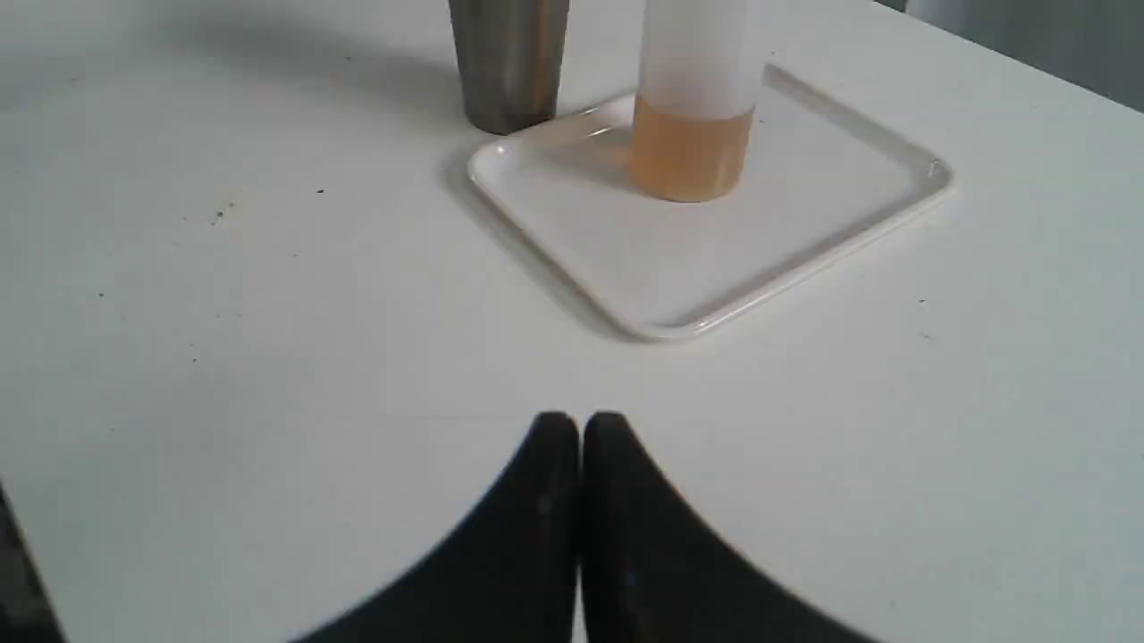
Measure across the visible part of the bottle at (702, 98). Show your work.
Real size ≈ 6.5 cm
Opposite edges: (637, 92), (755, 104)
Apparent size = sqrt((755 - 637)^2 + (104 - 92)^2) = 119 px
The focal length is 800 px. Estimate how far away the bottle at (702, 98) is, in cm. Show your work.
Depth = focal length * real size / apparent size = 800 * 6.5 / 119 = 43.7 cm
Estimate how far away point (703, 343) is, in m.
0.397
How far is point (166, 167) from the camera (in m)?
0.462
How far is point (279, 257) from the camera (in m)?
0.415
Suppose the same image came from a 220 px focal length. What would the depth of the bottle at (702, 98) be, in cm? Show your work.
Depth = focal length * real size / apparent size = 220 * 6.5 / 119 = 12.0 cm
